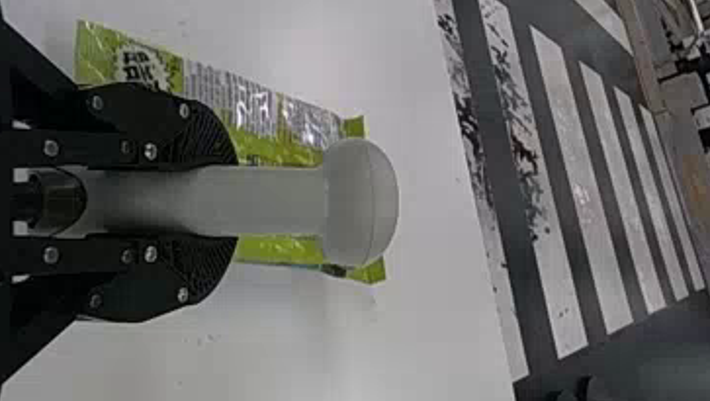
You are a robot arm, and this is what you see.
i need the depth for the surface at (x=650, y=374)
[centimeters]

295.6 cm

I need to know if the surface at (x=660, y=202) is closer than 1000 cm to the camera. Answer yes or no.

yes

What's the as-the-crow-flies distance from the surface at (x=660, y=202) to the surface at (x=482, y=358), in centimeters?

502.4 cm

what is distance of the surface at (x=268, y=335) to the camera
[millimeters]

337 mm

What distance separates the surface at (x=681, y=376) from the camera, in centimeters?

342.6 cm

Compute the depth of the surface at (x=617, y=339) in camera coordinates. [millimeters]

2707 mm

